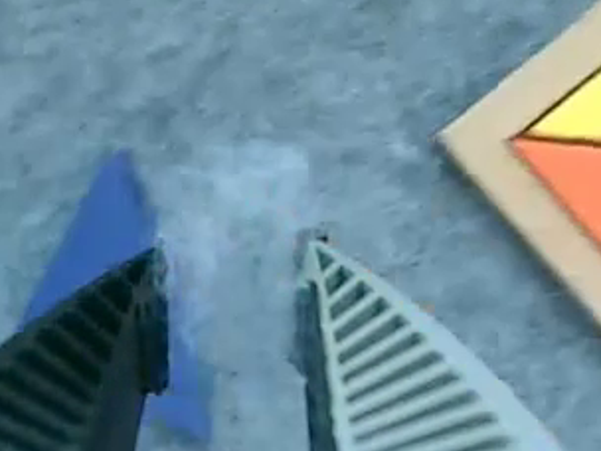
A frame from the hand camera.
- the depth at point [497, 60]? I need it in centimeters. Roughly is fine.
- 19 cm
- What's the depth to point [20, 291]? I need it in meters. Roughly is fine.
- 0.19 m
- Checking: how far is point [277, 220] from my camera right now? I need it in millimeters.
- 192 mm
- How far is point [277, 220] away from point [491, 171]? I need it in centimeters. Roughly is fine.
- 4 cm
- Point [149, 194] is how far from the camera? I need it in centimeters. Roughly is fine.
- 19 cm
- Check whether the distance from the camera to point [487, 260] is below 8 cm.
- No
